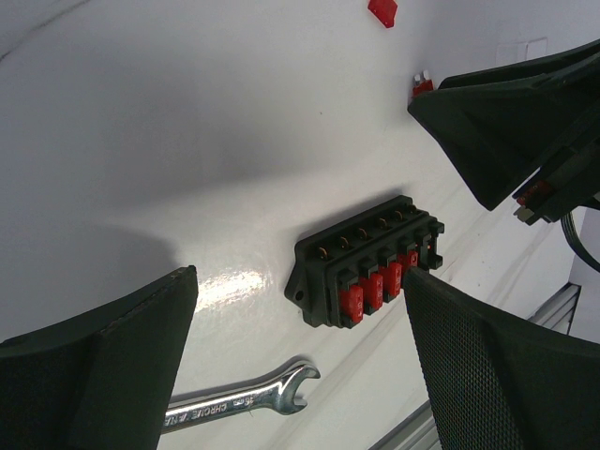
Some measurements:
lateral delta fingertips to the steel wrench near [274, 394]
Left 0.8 cm.
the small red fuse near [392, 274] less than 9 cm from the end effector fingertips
Yes.
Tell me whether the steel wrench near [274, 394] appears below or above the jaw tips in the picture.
Below.
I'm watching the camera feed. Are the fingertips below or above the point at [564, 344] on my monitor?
Above.
